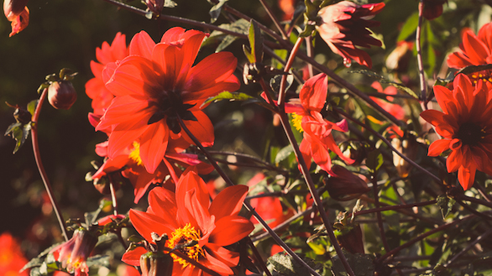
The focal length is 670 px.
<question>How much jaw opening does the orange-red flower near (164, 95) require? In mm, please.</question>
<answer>About 88 millimeters</answer>
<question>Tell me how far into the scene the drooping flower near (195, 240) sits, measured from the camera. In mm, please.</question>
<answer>About 393 millimeters</answer>
